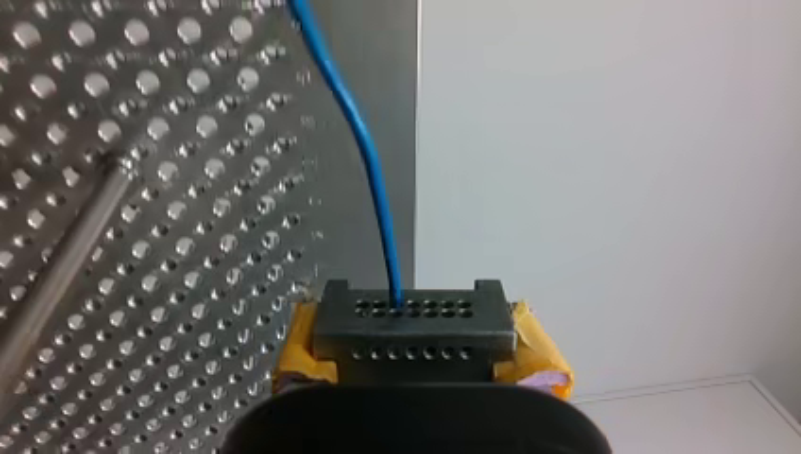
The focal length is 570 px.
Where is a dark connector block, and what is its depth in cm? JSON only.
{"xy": [435, 341], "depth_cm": 11.5}
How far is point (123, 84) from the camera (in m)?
0.234
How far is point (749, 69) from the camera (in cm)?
100.4
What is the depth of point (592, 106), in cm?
97.1
